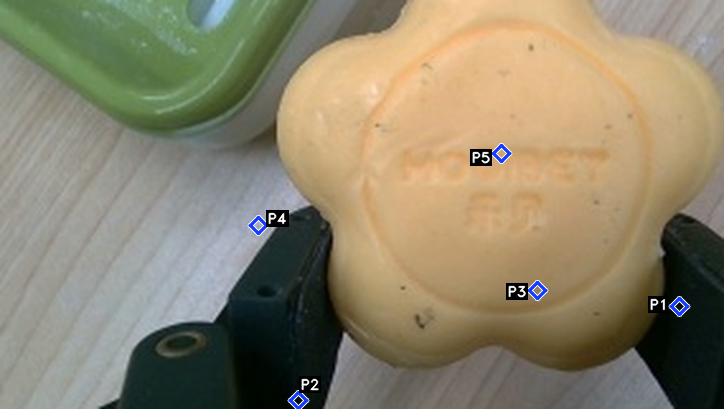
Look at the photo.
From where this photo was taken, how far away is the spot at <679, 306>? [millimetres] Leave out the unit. 71
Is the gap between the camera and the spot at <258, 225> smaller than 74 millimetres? Nope
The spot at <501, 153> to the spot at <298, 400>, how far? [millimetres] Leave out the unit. 39
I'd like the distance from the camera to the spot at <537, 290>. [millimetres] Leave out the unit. 63
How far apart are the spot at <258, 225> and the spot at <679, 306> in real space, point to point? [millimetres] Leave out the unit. 106
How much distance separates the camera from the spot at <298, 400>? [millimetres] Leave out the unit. 69
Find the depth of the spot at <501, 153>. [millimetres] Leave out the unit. 62
